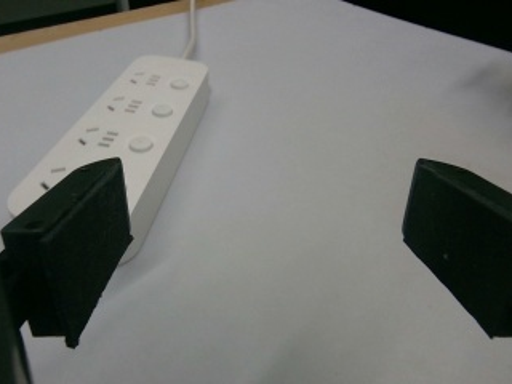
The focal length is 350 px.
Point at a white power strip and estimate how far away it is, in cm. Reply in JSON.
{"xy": [136, 127], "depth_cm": 23.8}
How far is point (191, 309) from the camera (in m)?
0.181
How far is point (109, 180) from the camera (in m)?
0.089
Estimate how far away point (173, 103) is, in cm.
26.5
